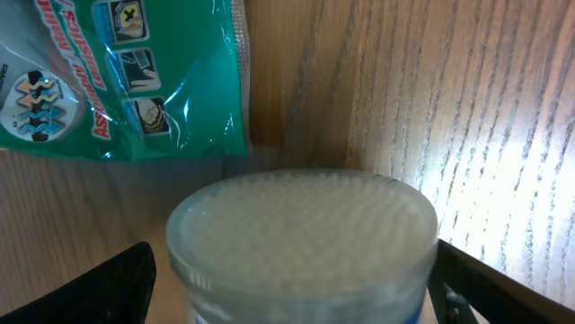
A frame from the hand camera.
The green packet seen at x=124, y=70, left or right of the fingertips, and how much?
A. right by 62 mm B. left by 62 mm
B. left by 62 mm

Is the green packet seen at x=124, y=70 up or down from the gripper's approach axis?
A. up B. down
A. up

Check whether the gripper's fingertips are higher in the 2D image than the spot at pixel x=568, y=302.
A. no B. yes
B. yes

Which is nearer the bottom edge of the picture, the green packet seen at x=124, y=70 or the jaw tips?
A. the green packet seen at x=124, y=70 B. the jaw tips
B. the jaw tips

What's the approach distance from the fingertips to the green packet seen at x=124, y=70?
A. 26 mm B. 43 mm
B. 43 mm

